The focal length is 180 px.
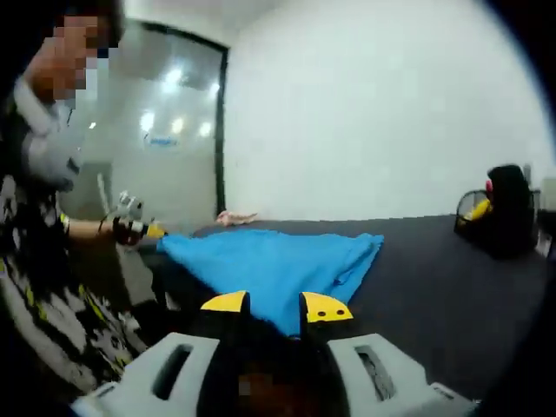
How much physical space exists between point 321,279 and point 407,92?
0.774 m

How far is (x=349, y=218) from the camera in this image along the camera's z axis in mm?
731

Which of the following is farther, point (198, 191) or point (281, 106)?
point (198, 191)

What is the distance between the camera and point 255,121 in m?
1.025

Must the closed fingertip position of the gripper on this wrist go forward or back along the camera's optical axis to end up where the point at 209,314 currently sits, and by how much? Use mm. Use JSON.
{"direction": "back", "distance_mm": 52}

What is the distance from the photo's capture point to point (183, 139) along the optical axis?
1.049 meters

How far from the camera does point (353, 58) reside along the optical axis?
0.592m

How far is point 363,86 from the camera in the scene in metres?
0.599

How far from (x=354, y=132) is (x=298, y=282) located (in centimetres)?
69.4

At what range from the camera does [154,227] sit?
0.416m

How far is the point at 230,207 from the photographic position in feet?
4.073

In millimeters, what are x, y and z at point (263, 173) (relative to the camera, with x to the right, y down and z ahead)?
(-74, -197, 1021)

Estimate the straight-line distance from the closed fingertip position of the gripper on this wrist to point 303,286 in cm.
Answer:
6.0

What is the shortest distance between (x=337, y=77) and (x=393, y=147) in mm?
420

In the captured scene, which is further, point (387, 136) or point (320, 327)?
point (387, 136)

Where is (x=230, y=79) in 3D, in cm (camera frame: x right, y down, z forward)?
(-36.8, -102.7, 117.0)

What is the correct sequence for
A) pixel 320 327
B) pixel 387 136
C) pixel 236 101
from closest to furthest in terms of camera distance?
pixel 320 327
pixel 387 136
pixel 236 101

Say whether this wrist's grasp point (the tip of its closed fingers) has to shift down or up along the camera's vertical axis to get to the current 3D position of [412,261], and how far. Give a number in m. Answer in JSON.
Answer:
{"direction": "down", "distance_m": 0.026}

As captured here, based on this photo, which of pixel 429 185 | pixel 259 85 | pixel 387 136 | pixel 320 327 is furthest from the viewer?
pixel 259 85

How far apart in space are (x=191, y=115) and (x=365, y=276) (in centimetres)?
134.5

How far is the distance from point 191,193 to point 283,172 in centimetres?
63.1

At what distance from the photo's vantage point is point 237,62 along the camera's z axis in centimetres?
110.8

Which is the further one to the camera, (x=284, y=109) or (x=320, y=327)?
(x=284, y=109)

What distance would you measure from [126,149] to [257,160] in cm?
80.9

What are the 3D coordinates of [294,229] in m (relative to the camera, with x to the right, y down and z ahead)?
(0.064, 0.077, 0.652)

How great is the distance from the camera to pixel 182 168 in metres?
1.056

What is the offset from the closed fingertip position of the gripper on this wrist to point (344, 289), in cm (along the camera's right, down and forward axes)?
(6.4, 3.6, 5.4)
